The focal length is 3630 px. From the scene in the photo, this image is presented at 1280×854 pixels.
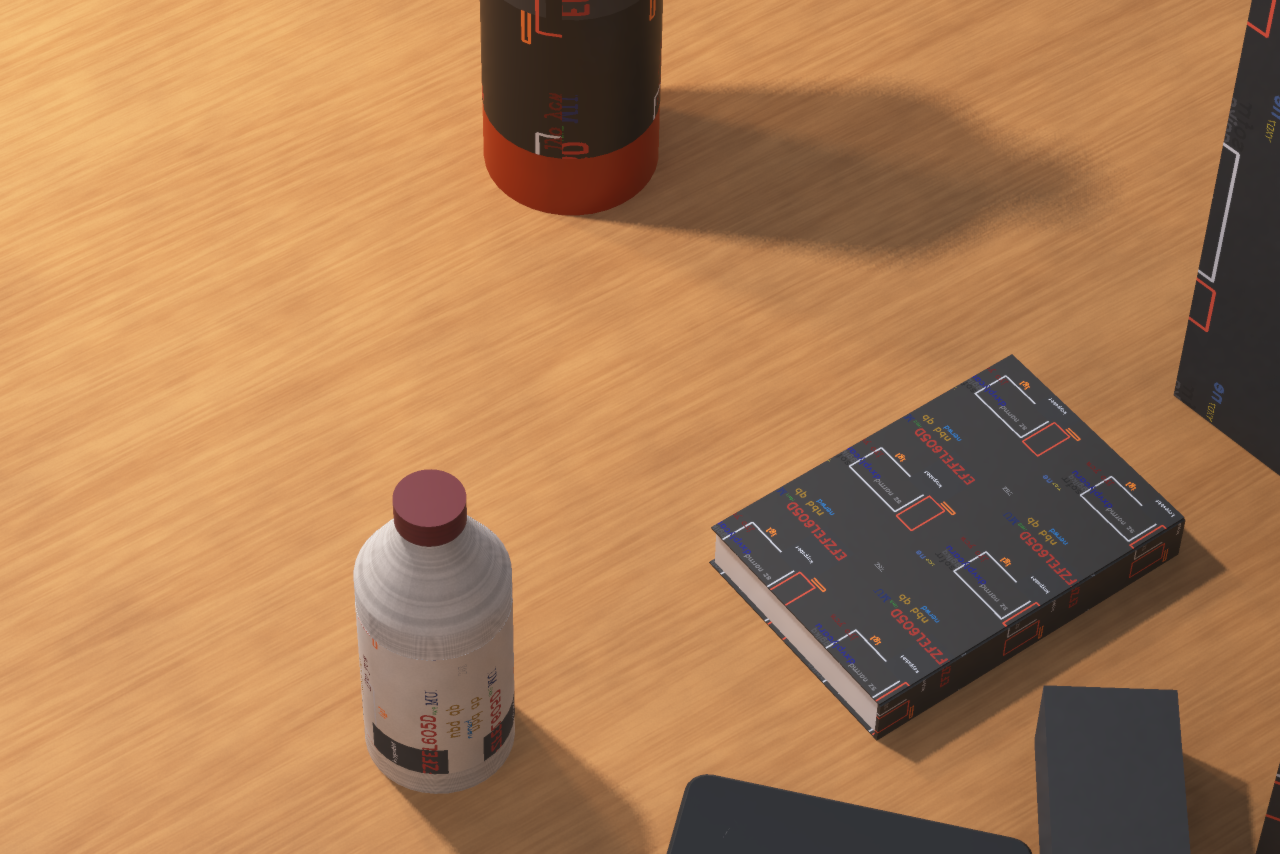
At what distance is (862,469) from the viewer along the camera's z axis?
1658 millimetres

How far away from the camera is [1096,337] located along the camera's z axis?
1.747 m

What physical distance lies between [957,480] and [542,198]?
0.271 metres

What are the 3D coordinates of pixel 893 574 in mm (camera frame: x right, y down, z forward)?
(113, 66, 1619)

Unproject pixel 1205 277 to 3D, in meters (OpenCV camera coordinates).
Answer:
(0.258, -0.068, 1.655)

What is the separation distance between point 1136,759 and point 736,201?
1.310ft

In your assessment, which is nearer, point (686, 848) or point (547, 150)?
point (686, 848)

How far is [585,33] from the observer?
169.9cm

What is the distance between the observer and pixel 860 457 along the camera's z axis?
166.2 cm

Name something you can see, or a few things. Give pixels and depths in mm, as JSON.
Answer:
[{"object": "bottle", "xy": [435, 640], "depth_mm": 1486}]

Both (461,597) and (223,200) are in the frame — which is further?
(223,200)

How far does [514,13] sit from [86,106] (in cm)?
26.2

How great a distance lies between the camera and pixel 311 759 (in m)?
1.582

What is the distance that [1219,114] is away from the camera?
1846 mm

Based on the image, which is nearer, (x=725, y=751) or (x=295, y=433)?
(x=725, y=751)

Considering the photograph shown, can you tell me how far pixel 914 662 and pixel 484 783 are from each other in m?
0.195

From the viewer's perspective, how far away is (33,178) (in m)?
1.804

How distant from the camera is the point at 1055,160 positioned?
5.982ft
